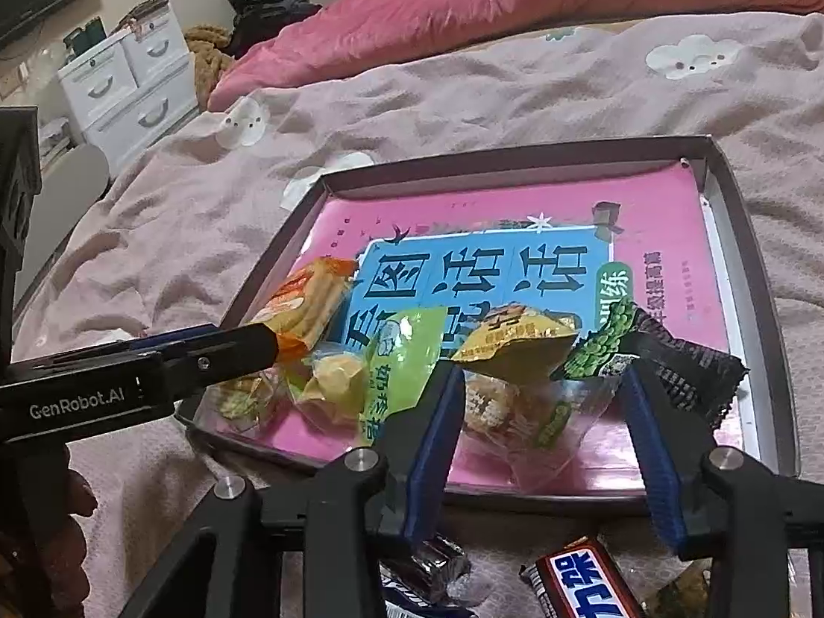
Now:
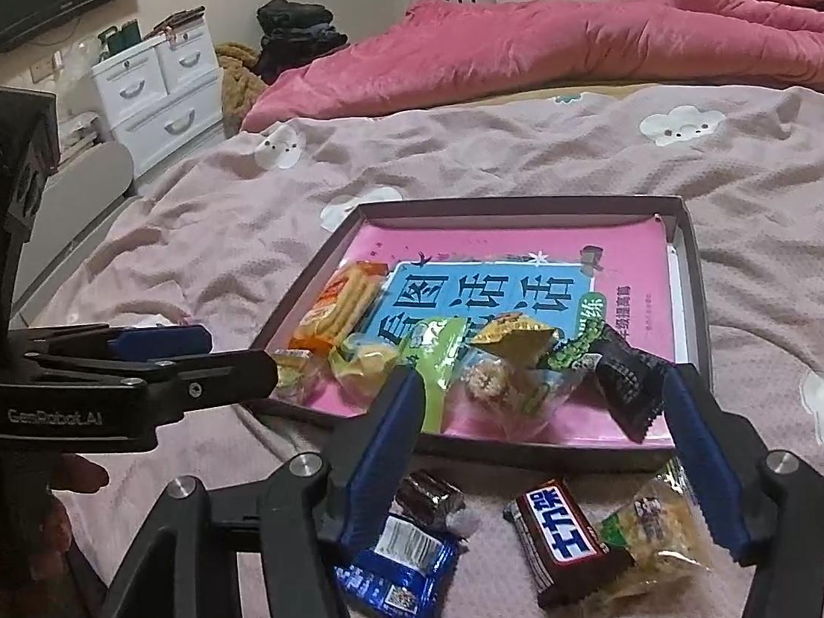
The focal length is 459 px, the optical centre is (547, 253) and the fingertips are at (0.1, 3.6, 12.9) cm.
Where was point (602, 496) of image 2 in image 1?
[650, 546]
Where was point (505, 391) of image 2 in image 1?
[509, 418]
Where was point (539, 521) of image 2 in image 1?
[571, 604]
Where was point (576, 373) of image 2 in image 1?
[605, 383]
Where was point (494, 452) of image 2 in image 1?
[501, 504]
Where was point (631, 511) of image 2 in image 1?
[697, 582]
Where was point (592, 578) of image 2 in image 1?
out of view
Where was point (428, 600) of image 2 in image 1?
out of view
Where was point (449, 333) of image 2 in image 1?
[429, 330]
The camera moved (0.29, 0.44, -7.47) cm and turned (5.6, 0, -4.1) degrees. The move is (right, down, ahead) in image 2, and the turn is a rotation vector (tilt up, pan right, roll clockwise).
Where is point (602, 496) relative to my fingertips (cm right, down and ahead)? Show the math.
Match in image 1: (650, 546)
Lens distortion: too large to triangulate
Depth by eye ≈ 20.8 cm
Right of the camera ≈ 2.8 cm
Down from the camera ≈ 12.4 cm
Offset = (right, down, depth) - fingertips = (2.8, 12.4, 20.8) - (0.1, 3.6, 12.9) = (2.7, 8.8, 7.9) cm
Is that point where the fingertips would close? no
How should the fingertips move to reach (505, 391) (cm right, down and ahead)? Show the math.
Match in image 1: (509, 418)
Lens distortion: small
Corrected for the turn = (509, 418) rotated by (-5.6, 0, 4.1) degrees = (494, 467)
Disparity in y = 467 - 391 = 76 px
Pixels from centre = 467 - 253 = 214 px
Depth = (focal length × move down - pixels from centre × move ahead) / disparity = (459 × 0.44 - 214 × (-7.47)) / 76 = (201.96 - (-1598.58)) / 76 = 1800.54 / 76 = 23.7 cm
Right of the camera ≈ -2.3 cm
Down from the camera ≈ 7.4 cm
Offset = (right, down, depth) - fingertips = (-2.3, 7.4, 23.7) - (0.1, 3.6, 12.9) = (-2.4, 3.8, 10.8) cm
Is that point where the fingertips would close? no
